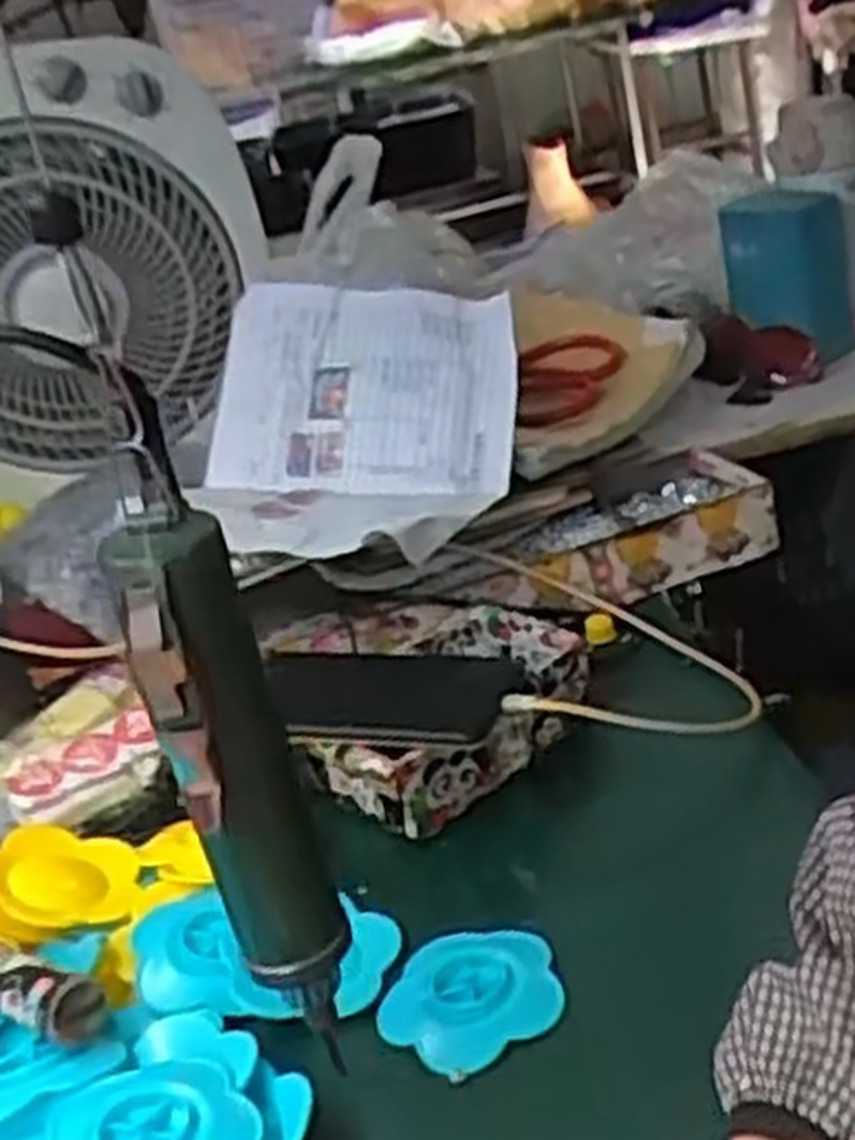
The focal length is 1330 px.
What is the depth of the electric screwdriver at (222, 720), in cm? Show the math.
Edge pixels: (135, 445), (338, 1069)
True span across the view ≈ 22.8 cm
Apparent span = sqrt((338 - 135)^2 + (1069 - 445)^2) = 656 px
Depth = focal length * true span / apparent span = 1330 * 22.8 / 656 = 46.2 cm
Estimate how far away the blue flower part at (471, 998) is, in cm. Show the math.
Edge pixels: (378, 1006), (566, 1006)
True span across the view ≈ 8.3 cm
Apparent span = 566 - 378 = 188 px
Depth = focal length * true span / apparent span = 1330 * 8.3 / 188 = 58.7 cm
